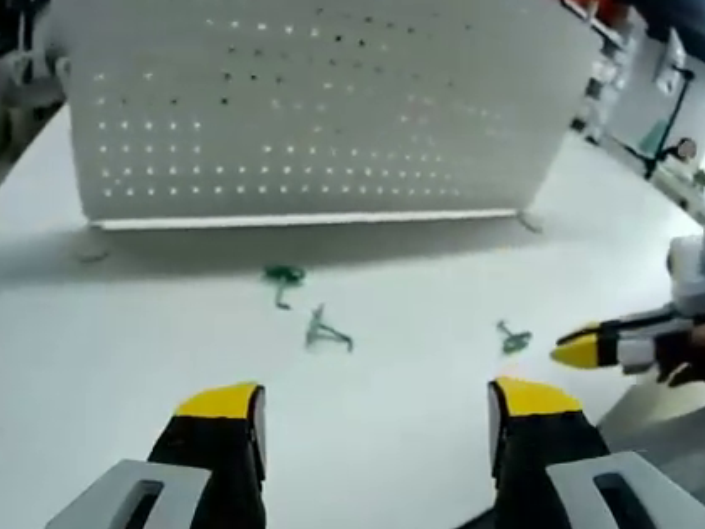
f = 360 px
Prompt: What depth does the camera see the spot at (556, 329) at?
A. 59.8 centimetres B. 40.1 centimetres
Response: B

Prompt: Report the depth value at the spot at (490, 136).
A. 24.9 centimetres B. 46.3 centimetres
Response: B

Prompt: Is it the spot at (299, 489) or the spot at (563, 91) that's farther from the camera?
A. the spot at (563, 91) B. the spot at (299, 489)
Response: A

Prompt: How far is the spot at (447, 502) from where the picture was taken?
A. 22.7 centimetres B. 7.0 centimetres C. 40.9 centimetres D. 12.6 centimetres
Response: A

